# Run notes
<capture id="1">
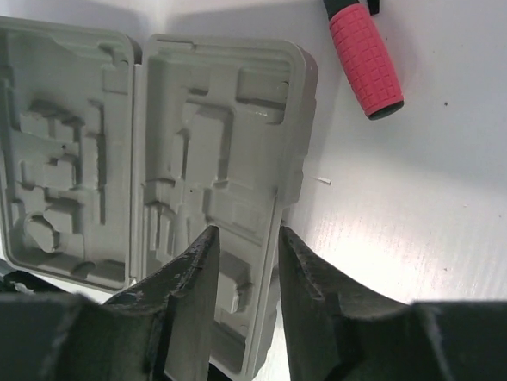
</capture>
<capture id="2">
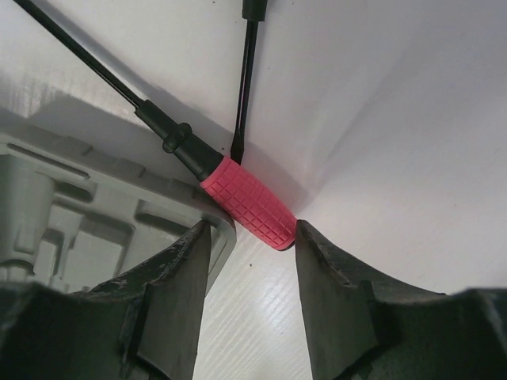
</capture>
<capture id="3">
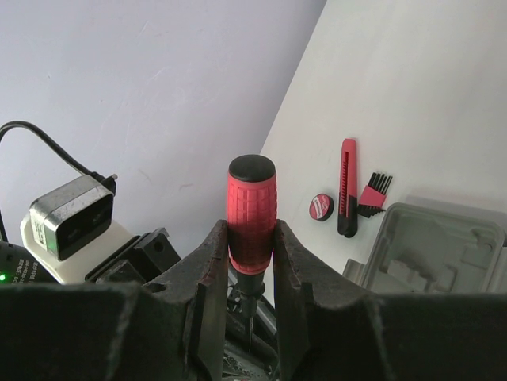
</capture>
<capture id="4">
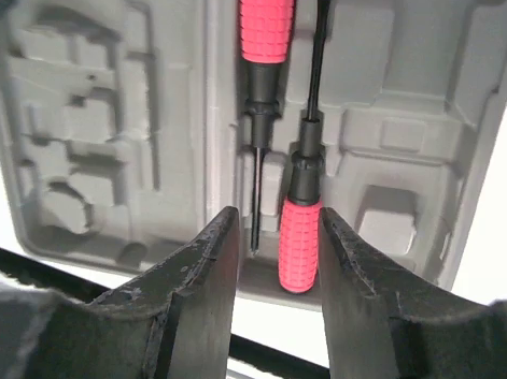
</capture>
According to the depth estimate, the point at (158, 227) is 26 centimeters from the camera.
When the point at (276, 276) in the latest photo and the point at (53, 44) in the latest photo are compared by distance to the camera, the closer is the point at (53, 44) in the latest photo.
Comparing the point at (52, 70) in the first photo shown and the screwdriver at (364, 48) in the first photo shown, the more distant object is the point at (52, 70) in the first photo shown.
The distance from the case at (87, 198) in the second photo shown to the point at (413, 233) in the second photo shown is 18 centimeters.
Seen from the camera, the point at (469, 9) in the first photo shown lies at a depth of 16 centimeters.
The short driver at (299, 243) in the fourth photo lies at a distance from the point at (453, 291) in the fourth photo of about 10 centimeters.
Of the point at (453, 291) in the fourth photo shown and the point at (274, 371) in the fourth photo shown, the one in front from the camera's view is the point at (453, 291) in the fourth photo shown.
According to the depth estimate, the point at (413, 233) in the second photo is 18 centimeters from the camera.
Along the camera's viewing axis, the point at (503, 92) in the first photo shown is 16 centimeters out.
